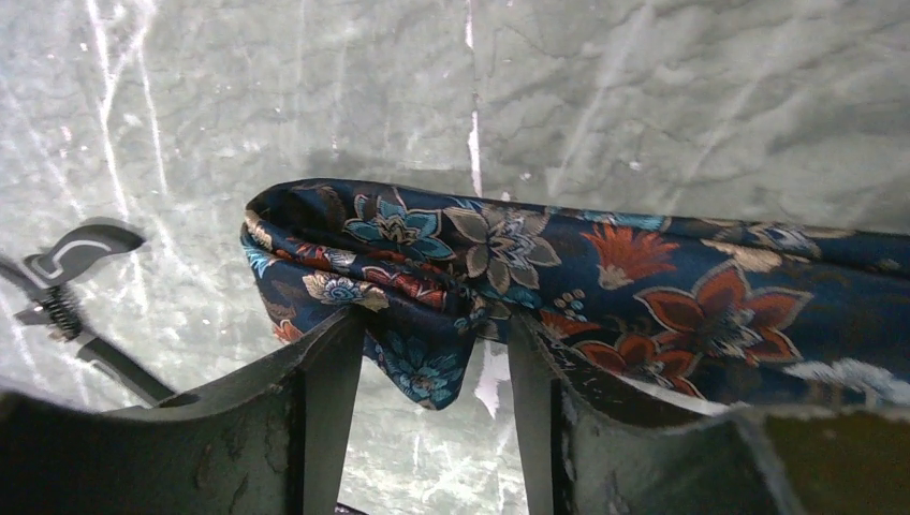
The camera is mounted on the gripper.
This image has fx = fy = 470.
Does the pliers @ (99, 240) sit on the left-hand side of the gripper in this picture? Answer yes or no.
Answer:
Yes
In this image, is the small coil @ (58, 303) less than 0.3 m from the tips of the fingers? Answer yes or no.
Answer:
Yes
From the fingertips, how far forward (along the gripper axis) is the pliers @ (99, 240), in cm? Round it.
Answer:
6 cm
